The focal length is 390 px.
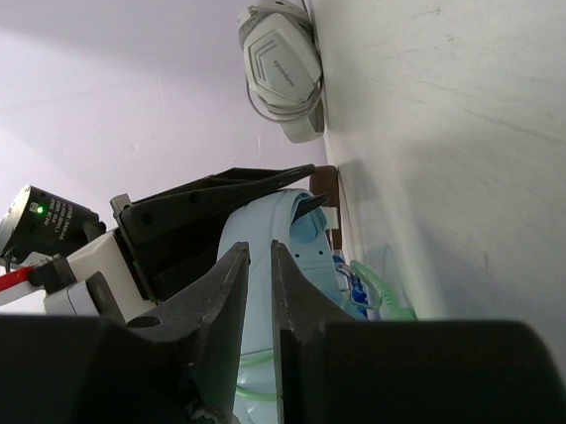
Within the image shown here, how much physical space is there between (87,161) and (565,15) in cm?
95.7

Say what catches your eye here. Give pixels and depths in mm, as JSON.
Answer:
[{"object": "black motor housing", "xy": [42, 225], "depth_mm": 267}, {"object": "grey earcup", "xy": [277, 58], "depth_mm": 467}]

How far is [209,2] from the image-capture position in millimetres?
740

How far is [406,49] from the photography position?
4.59 inches

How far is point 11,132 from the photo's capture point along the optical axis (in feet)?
2.784

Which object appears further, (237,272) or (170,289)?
(170,289)

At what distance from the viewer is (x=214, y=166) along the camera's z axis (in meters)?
0.870

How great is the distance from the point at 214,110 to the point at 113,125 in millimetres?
228

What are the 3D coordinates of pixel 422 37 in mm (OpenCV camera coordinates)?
(36, -45, 100)

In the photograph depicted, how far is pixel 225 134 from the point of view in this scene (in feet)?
2.756

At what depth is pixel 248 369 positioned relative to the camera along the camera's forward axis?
0.193 meters

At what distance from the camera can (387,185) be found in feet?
0.620

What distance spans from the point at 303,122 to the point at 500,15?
469mm

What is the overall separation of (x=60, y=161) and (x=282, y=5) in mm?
652

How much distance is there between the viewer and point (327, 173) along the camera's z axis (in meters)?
0.493

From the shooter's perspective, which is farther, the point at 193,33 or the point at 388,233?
the point at 193,33

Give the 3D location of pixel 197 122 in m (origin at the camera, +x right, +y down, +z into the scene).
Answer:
(-0.184, -0.193, 0.832)

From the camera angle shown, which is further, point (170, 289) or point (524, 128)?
point (170, 289)
